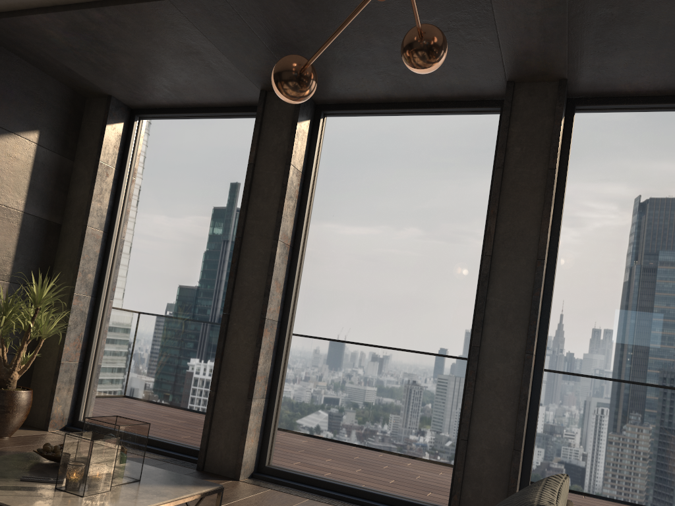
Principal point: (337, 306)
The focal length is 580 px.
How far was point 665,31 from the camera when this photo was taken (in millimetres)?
3156

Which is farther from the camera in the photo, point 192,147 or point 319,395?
point 192,147

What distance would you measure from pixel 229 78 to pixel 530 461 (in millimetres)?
3559

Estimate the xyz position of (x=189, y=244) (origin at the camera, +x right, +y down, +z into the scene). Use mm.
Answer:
(-1287, -541, 5061)

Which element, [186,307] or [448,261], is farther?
[186,307]

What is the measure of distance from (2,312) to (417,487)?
328 centimetres

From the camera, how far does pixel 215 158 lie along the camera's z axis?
16.7 feet

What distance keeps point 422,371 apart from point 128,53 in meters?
3.22

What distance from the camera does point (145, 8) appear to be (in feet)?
12.2

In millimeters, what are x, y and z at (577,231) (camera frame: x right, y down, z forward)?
(1611, -503, 3914)

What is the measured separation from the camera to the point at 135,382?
507 centimetres

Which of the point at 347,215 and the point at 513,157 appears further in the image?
the point at 347,215

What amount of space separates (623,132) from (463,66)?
1.16 meters

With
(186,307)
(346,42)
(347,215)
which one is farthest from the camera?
(186,307)

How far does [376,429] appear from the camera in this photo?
13.9ft

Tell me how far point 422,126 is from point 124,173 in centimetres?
280

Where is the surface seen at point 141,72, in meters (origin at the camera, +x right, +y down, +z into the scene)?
(-1.57, -1.87, 4.66)

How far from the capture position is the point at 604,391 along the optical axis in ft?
12.2

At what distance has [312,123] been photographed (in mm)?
4707

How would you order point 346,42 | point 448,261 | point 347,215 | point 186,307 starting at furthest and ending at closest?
point 186,307 > point 347,215 > point 448,261 > point 346,42

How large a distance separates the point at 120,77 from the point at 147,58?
0.53m

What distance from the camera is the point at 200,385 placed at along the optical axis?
4.83 metres

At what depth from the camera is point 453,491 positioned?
12.1ft
